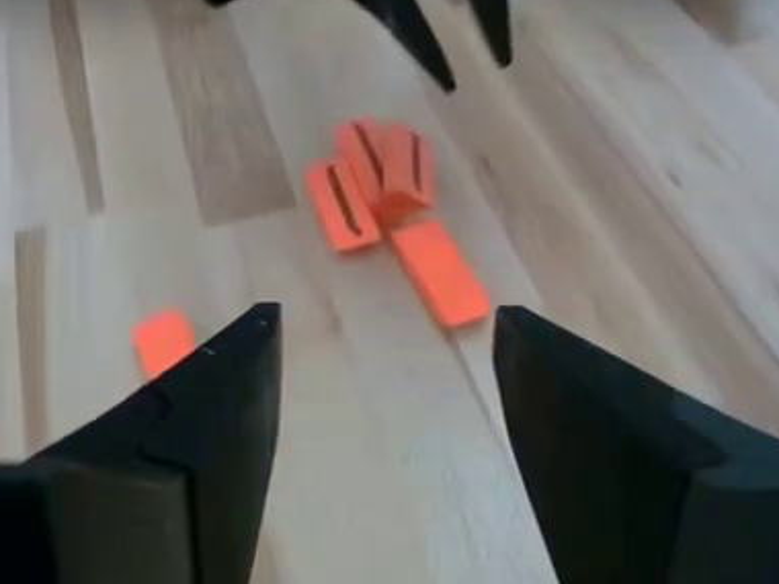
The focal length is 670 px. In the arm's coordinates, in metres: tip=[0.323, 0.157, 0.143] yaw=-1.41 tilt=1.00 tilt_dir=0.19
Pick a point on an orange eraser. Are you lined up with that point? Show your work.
Orange eraser: pixel (452, 289)
Going straight down, the gripper lands at: (378, 539)
Error right in the image ≈ 0.035 m
Error up in the image ≈ 0.094 m
Image right, in the arm's axes = (cos(yaw), sin(yaw)) = (cos(-1.41), sin(-1.41)) = (0.160, -0.987)
Image up, in the arm's axes = (-sin(yaw), cos(yaw)) = (0.987, 0.160)
Move = error right * image right + error up * image up = 0.035 * (0.160, -0.987) + 0.094 * (0.987, 0.160) = (0.098, -0.020) m
Goal = tip + move = (0.323, 0.157) + (0.098, -0.020) = (0.421, 0.137) m
Distance to move = sqrt(0.098^2 + (-0.020)^2) = 0.100 m
Lined up (within 0.02 m)? 0.100 >= 0.02, so no
